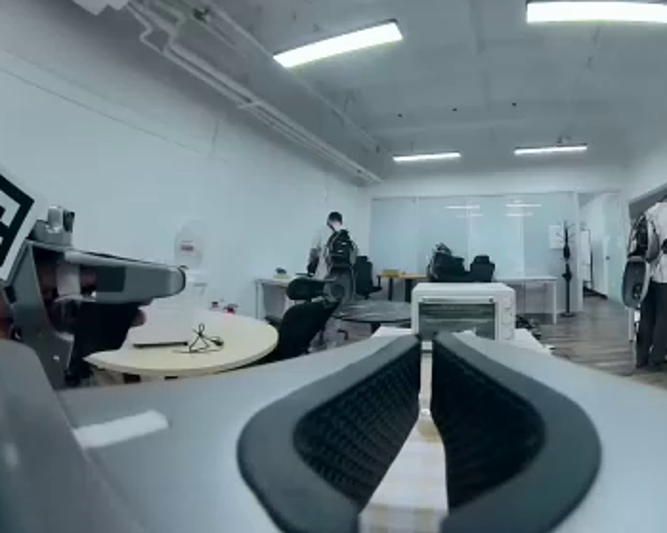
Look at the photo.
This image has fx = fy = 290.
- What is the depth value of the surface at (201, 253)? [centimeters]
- 344.0 centimeters.
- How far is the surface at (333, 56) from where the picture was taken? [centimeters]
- 338.1 centimeters.
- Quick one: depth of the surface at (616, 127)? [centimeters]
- 337.0 centimeters.
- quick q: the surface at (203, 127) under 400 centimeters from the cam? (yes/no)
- Yes.
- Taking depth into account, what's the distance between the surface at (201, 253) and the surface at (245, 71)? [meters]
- 2.273 meters.
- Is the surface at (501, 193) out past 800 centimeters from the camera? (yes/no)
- No.
